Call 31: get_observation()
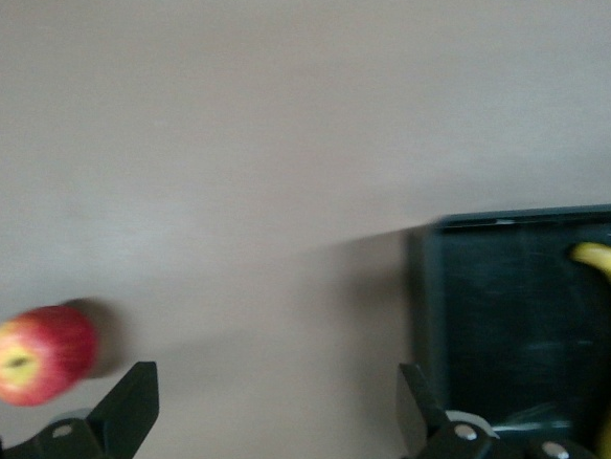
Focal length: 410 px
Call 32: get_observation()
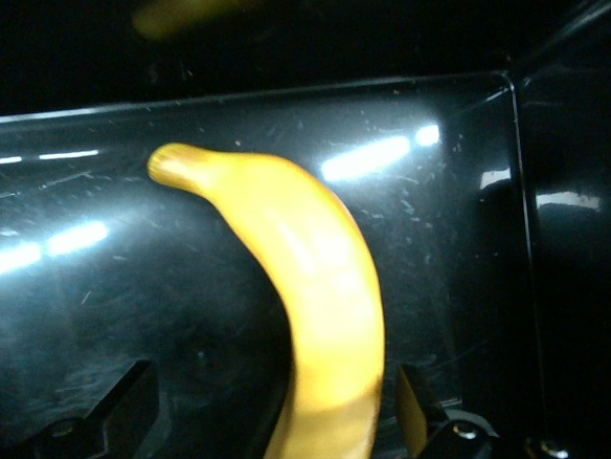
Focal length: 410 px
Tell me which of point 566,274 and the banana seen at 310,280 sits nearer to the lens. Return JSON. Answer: {"result": "banana seen at 310,280"}
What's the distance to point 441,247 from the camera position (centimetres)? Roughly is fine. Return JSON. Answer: {"result_cm": 18}
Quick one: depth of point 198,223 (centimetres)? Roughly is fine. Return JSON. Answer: {"result_cm": 17}
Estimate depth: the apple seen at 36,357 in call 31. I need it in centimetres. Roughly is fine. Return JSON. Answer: {"result_cm": 29}
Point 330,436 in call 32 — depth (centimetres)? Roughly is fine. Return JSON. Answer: {"result_cm": 14}
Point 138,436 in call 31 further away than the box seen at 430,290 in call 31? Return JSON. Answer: {"result": false}
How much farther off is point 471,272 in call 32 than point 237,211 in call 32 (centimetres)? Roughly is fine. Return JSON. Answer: {"result_cm": 4}
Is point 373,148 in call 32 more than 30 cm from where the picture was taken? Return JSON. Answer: {"result": false}
